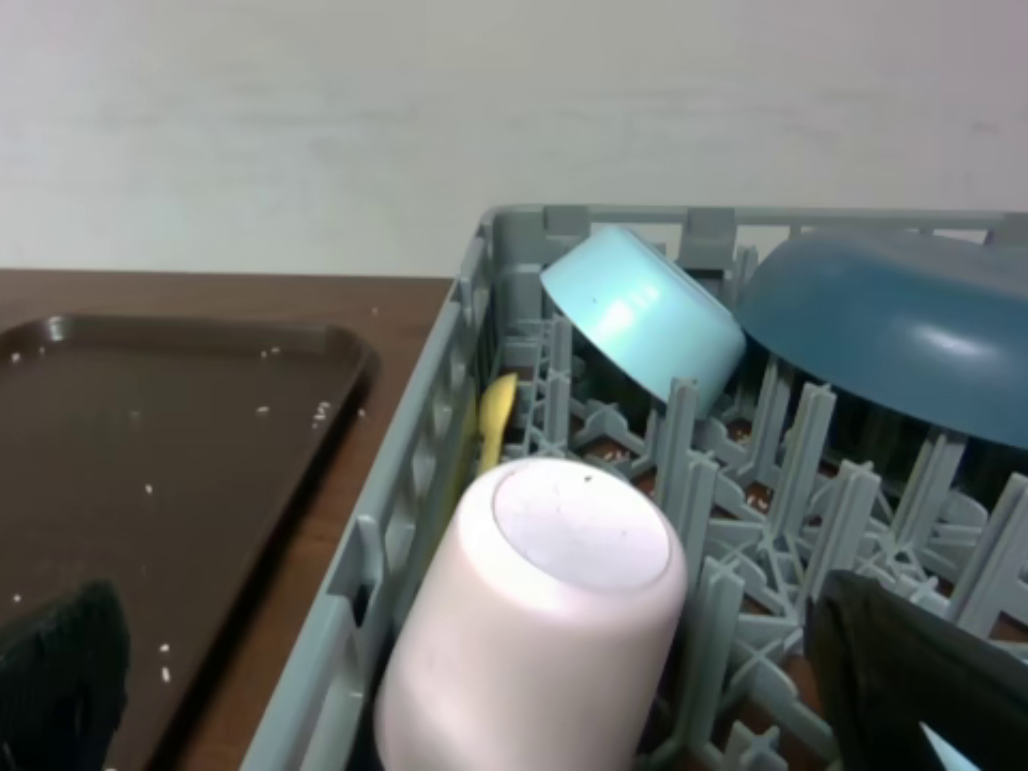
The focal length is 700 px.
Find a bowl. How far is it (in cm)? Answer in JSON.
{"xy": [654, 320], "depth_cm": 33.0}
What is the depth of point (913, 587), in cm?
28.1
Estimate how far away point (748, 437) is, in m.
0.393
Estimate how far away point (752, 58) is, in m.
0.509
